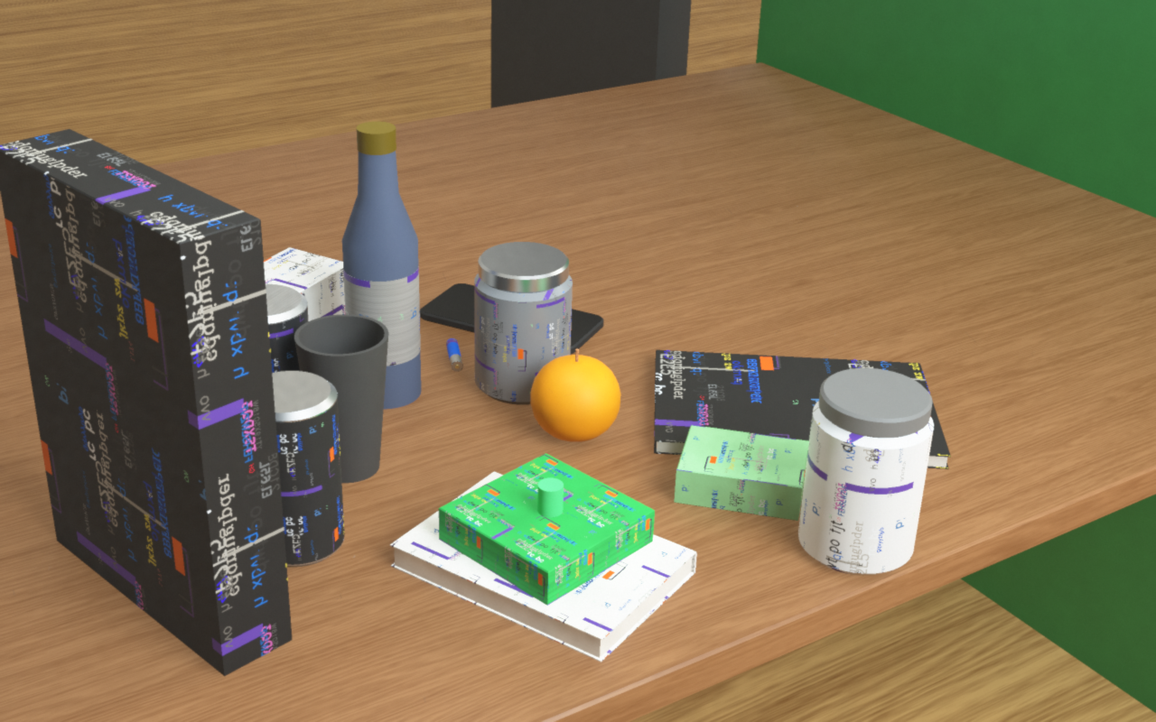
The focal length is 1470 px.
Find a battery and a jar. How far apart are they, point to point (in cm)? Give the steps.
Battery: pixel (454, 355), depth: about 127.4 cm
Jar: pixel (519, 317), depth: about 117.7 cm
Gap in the image plane: about 6.7 cm
Depth gap = 127.4 - 117.7 = 9.7 cm
Total distance = sqrt(gap in the image plane^2 + depth gap^2) = sqrt(6.7^2 + 9.7^2) = 11.8 cm
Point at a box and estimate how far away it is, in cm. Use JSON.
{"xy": [741, 472], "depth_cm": 108.1}
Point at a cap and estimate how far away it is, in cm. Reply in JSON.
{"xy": [550, 497], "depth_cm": 98.5}
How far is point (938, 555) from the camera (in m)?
1.046
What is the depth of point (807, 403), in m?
1.213
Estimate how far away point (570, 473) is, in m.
1.043
